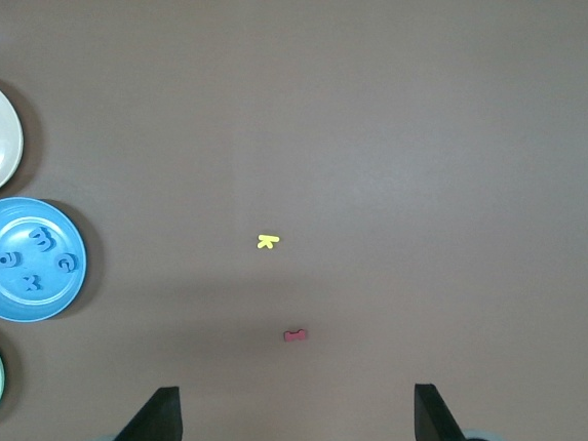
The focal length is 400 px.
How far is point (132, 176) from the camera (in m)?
0.640
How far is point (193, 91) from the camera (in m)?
0.631
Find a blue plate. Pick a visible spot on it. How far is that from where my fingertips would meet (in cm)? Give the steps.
Where the fingertips would meet: at (297, 392), depth ≈ 16.4 cm
Blue plate: at (39, 269), depth ≈ 64.3 cm
Ahead = object depth - fingertip depth = 64.3 - 16.4 = 47.9 cm
Right of the fingertips ≈ -45.3 cm
Down from the fingertips ≈ -2.5 cm
Straight-line distance = √(ahead² + right² + down²) = √(47.9² + (-45.3)² + (-2.5)²) = 66.0 cm
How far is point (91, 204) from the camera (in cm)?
64.3
